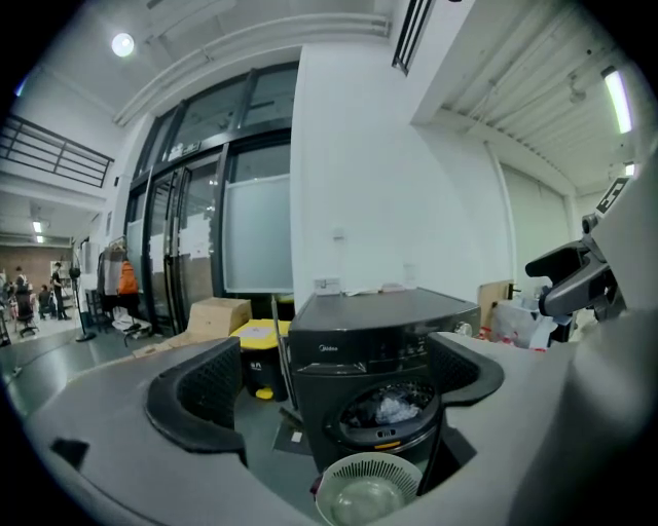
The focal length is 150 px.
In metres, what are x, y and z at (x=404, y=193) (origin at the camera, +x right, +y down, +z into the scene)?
(0.595, -0.574, 1.168)

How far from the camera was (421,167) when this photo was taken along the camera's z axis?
116.1cm

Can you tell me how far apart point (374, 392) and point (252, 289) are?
145.0 centimetres

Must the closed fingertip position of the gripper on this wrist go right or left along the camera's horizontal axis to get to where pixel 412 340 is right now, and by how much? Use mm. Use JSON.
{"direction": "right", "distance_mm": 196}

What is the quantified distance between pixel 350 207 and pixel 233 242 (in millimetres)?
1275

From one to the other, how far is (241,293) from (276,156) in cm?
163.4

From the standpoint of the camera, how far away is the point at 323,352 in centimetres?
36.0

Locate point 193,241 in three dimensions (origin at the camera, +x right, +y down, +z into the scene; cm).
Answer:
(-167.2, -24.7, 149.4)

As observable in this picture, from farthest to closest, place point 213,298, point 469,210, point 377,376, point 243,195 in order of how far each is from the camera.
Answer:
point 243,195, point 213,298, point 469,210, point 377,376

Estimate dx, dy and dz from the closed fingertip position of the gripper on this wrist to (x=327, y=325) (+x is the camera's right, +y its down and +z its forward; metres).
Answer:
(-0.023, 0.111, 0.280)

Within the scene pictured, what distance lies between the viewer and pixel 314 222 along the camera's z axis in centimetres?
117.6

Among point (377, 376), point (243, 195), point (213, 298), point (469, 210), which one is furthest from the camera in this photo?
point (243, 195)

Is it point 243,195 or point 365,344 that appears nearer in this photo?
point 365,344

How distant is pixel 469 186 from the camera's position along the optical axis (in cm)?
116.3

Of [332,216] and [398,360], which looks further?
[332,216]

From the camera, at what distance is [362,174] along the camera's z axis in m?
1.168

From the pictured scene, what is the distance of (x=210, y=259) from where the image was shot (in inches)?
58.71

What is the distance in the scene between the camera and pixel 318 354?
36.1cm

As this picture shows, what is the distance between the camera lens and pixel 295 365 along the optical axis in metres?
0.366

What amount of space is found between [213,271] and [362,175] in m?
1.777

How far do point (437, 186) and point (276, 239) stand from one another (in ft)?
5.297

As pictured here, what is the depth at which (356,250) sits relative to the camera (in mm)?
1183

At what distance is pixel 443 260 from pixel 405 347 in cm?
115.1

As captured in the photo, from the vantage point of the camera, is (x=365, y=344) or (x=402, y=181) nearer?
(x=365, y=344)

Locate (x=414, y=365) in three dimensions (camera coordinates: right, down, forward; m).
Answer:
(0.219, 0.277, 0.345)

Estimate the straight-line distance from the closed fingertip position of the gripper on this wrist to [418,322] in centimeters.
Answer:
33.9

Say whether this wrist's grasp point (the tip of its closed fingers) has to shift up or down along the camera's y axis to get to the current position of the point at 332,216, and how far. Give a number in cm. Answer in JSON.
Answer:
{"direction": "up", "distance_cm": 41.2}
